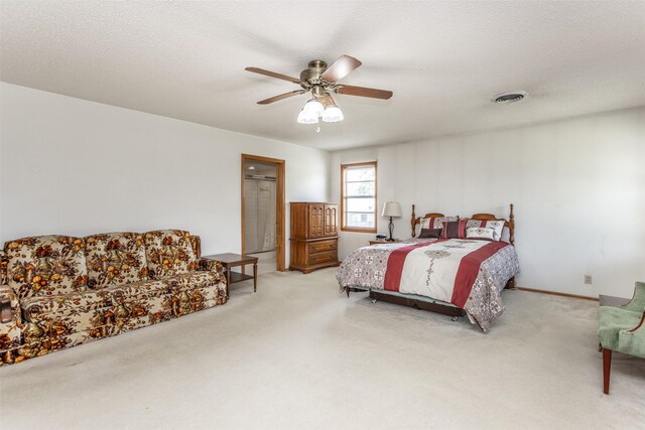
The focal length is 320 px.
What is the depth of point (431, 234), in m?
5.340
